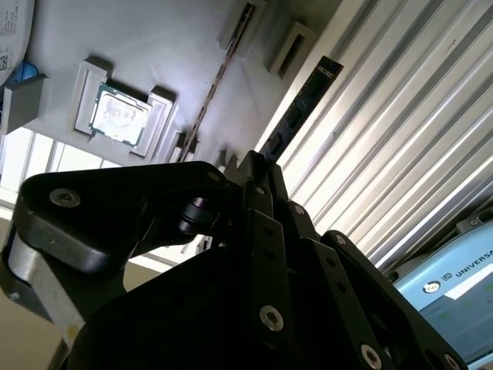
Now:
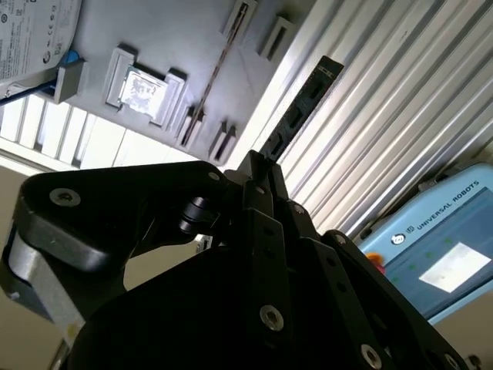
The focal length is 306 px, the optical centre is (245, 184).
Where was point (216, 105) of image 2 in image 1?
[213, 131]
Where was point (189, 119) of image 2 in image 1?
[179, 148]
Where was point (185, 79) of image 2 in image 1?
[173, 100]
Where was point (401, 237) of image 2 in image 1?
[436, 285]
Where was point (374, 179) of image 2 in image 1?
[403, 216]
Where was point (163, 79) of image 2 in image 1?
[145, 100]
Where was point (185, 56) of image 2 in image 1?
[173, 71]
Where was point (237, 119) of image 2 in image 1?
[239, 148]
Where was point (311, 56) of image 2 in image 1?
hidden
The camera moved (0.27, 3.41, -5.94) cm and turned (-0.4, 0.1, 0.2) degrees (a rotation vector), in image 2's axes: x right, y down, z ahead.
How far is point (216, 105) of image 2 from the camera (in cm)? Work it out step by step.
Same point in image 1: (213, 131)
Lens distortion: small
Without the rotation = (213, 131) rotated by (0.4, -0.1, -0.2) degrees = (212, 129)
Parallax in y = 129 − 105 = 24 px
Pixels from centre = 129 − 184 = -55 px
Depth = (focal length × move down − pixels from centre × move ahead) ÷ parallax = (306 × 3.41 − (-55) × (-5.94)) ÷ 24 = (1043.46 − 326.7) ÷ 24 = 716.76 ÷ 24 = 29.9 cm
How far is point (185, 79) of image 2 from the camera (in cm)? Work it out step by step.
Same point in image 1: (173, 100)
Lens distortion: small
Without the rotation = (173, 100) rotated by (0.4, -0.1, -0.2) degrees = (172, 98)
Parallax in y = 98 − 79 = 19 px
Pixels from centre = 98 − 184 = -86 px
Depth = (focal length × move down − pixels from centre × move ahead) ÷ parallax = (306 × 3.41 − (-86) × (-5.94)) ÷ 19 = (1043.46 − 510.84) ÷ 19 = 532.62 ÷ 19 = 28.0 cm
